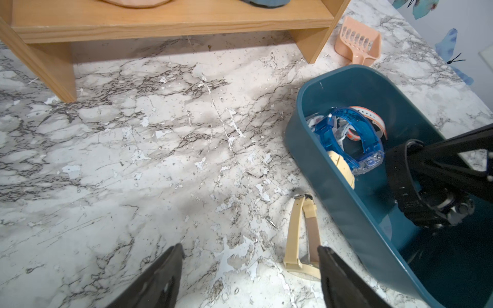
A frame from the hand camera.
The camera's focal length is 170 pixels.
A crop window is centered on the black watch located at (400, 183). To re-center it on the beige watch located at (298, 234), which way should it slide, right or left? left
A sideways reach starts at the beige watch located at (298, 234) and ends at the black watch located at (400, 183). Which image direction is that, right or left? right
